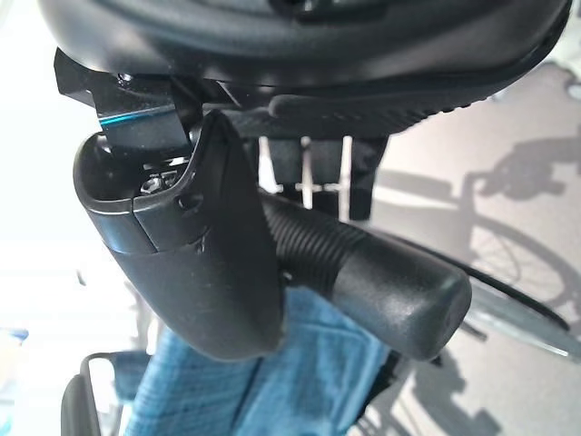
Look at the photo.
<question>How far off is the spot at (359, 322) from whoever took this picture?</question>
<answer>The camera is separated from the spot at (359, 322) by 0.086 m.</answer>
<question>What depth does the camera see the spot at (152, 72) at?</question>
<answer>The distance between the camera and the spot at (152, 72) comes out to 0.053 m.</answer>
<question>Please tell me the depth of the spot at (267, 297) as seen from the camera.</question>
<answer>Relative to the camera, the spot at (267, 297) sits at a depth of 0.081 m.</answer>
